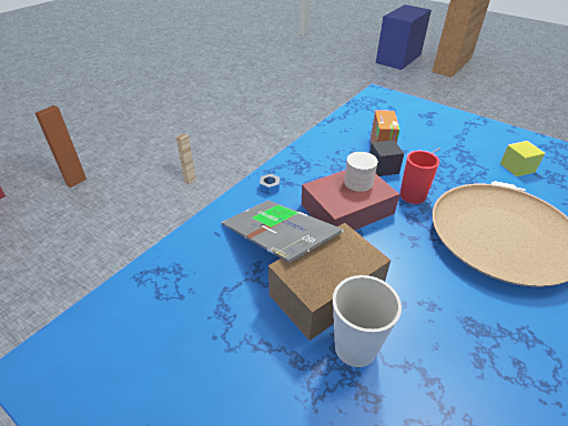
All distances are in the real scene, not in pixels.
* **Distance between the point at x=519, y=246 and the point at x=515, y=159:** 198 millimetres
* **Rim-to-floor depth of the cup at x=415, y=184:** 64 millimetres
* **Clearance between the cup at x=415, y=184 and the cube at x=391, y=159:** 37 millimetres
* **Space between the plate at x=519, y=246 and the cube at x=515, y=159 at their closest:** 71 millimetres
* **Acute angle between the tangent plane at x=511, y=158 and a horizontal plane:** 90 deg
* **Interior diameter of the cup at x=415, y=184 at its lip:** 42 millimetres
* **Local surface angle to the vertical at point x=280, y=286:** 1 deg
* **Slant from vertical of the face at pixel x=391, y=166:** 0 deg
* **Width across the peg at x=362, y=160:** 45 millimetres
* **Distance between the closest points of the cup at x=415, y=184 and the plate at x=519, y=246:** 20 millimetres
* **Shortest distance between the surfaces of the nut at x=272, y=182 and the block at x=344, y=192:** 48 millimetres
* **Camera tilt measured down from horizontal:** 42 deg
